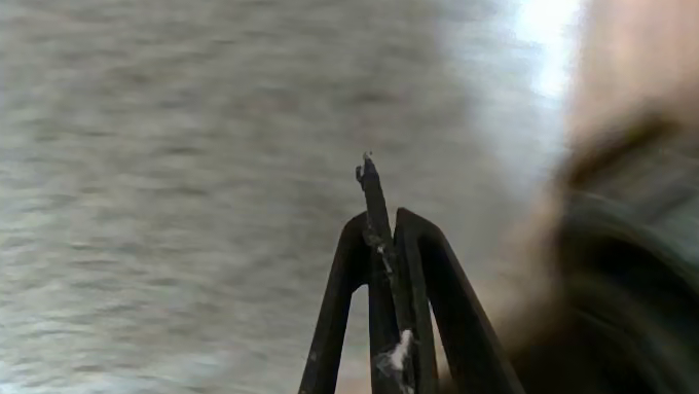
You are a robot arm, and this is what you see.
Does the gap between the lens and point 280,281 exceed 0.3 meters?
No
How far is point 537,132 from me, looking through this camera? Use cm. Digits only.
21.5
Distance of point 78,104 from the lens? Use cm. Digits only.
13.9
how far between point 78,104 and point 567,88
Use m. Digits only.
0.142
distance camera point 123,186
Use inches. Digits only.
6.2
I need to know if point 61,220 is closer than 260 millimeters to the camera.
Yes
